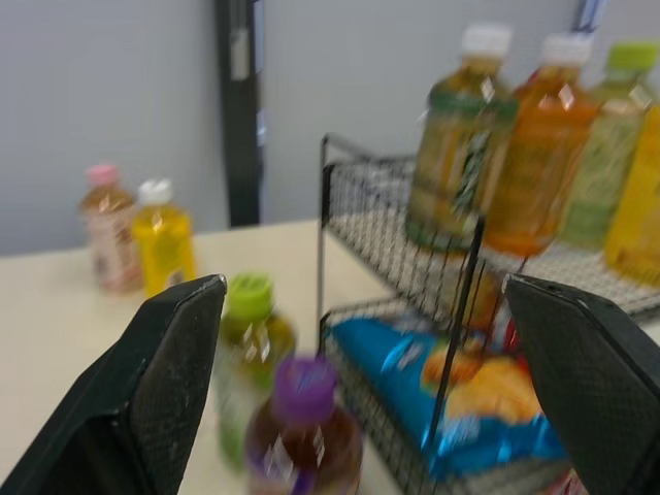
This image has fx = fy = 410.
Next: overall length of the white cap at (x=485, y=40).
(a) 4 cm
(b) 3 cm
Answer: (b)
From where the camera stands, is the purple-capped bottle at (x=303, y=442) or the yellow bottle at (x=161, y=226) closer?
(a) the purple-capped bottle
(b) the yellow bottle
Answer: (a)
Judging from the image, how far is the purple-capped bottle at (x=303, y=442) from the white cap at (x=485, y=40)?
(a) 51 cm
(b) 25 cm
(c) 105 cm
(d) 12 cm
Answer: (b)
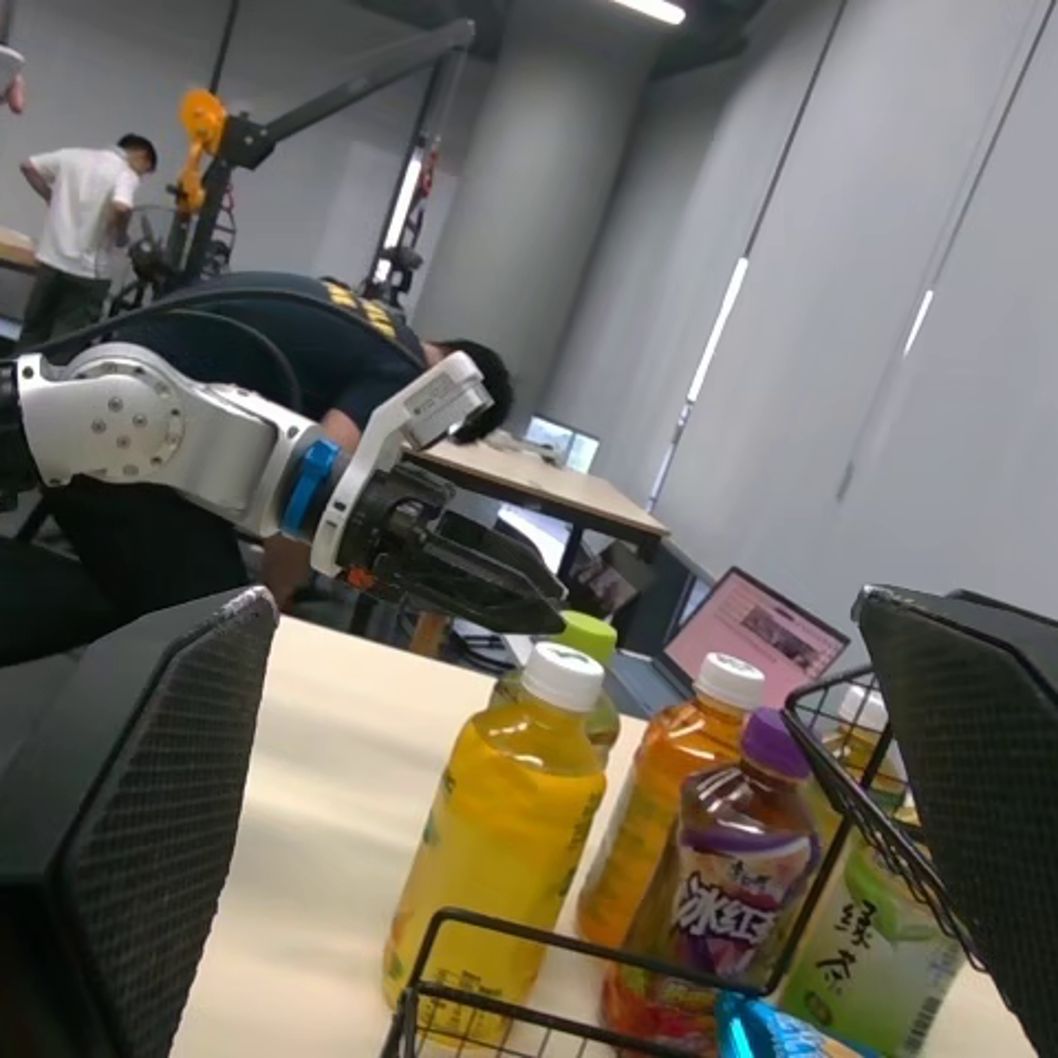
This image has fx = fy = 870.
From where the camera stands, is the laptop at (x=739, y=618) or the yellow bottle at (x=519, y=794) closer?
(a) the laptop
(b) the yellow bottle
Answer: (b)
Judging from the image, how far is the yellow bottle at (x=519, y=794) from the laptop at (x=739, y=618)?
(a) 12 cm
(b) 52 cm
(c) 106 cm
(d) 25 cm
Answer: (c)
